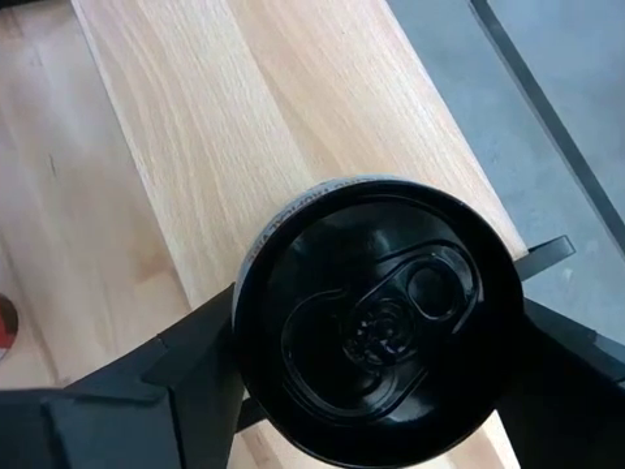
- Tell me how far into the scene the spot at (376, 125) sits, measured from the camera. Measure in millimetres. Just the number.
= 264
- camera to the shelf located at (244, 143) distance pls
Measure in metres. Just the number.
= 0.248
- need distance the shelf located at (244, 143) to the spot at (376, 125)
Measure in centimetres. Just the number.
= 8.3
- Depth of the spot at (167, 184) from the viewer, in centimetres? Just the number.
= 23.6
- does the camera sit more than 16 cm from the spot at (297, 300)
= No
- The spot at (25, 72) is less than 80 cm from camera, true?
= Yes
